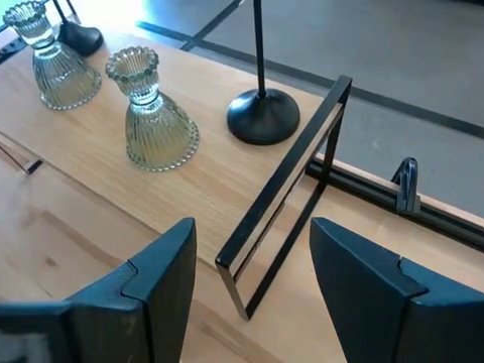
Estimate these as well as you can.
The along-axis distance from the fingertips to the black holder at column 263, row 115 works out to 8 inches.
